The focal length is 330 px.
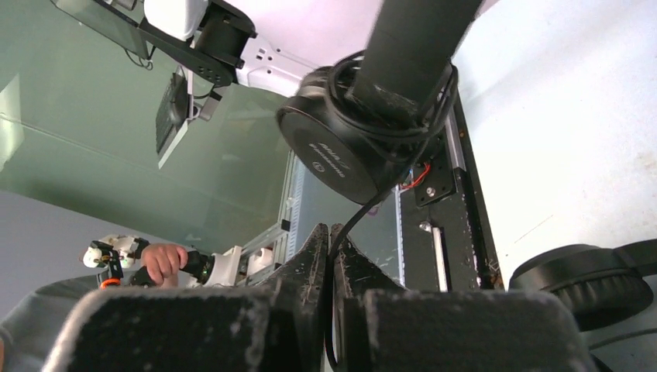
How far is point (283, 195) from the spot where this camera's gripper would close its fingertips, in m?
0.868

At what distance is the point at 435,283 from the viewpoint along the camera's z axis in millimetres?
456

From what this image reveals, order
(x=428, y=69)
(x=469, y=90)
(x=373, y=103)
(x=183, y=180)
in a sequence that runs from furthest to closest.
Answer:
(x=183, y=180) > (x=469, y=90) > (x=373, y=103) > (x=428, y=69)

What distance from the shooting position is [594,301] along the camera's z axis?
239 millimetres

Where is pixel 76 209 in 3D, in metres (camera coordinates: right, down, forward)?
(-1.370, 0.124, 1.772)

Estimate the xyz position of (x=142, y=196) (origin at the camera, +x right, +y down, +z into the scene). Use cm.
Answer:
(-96.8, 5.1, 170.3)

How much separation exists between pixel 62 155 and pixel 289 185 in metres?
1.153

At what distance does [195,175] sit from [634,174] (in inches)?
63.22

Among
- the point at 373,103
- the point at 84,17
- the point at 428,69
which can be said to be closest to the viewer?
the point at 428,69

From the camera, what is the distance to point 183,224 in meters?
1.901

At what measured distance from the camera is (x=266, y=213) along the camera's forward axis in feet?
6.110

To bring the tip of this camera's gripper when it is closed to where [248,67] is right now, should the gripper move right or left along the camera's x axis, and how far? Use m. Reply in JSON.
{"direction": "left", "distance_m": 0.112}

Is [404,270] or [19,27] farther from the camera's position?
[19,27]

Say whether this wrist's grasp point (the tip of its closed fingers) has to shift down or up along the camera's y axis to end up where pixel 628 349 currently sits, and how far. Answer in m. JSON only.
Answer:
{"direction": "down", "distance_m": 0.119}

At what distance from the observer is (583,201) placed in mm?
350

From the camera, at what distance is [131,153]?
146.7 cm

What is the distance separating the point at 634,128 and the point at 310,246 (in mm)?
400

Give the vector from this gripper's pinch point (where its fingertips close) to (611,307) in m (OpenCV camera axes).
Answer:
(0.204, 0.070, 0.090)

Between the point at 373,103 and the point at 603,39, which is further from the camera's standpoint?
the point at 603,39

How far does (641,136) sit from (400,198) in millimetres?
321

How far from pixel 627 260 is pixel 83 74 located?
4.957ft

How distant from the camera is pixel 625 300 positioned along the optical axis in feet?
0.778

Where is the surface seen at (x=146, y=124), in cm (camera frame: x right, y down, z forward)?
(-75.5, -25.3, 135.0)

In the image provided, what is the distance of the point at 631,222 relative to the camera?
31.0 cm

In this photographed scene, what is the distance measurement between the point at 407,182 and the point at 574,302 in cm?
34.6

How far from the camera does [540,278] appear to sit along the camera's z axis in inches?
10.43

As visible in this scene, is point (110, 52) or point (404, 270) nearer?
point (404, 270)
